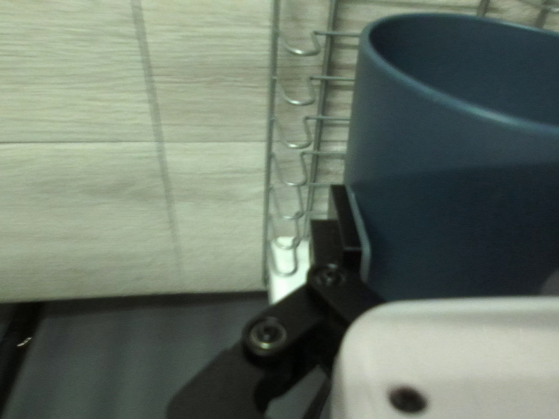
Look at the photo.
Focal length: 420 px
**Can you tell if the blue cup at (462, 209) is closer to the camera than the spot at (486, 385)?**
Nope

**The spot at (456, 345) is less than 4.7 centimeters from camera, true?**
Nope

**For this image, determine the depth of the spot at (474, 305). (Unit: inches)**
Approximately 3.1 inches

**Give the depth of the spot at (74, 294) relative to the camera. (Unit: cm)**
Approximately 37.9 centimeters

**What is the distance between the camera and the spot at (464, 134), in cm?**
Approximately 9.1 centimeters

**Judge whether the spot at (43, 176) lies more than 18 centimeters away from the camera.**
Yep

